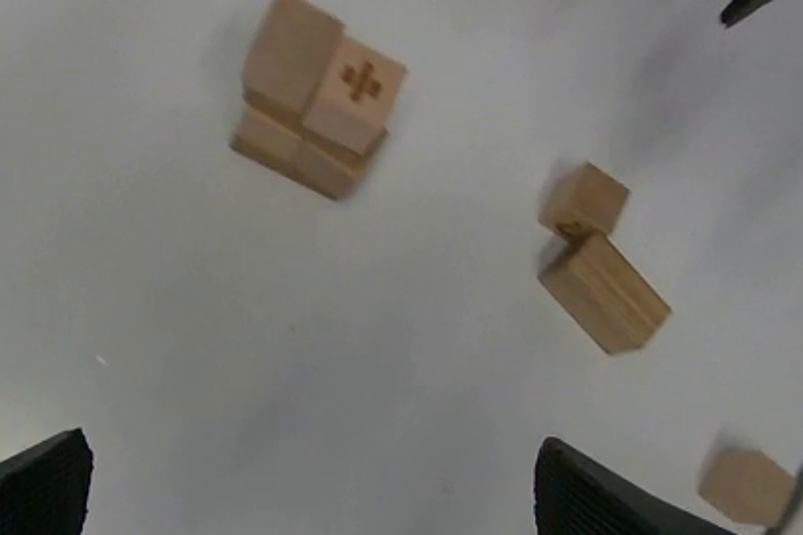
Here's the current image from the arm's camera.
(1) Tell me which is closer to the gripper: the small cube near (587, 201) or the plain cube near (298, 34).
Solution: the plain cube
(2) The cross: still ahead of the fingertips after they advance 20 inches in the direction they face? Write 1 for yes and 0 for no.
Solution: 0
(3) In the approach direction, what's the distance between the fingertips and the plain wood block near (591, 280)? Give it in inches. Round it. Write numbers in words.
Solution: eight inches
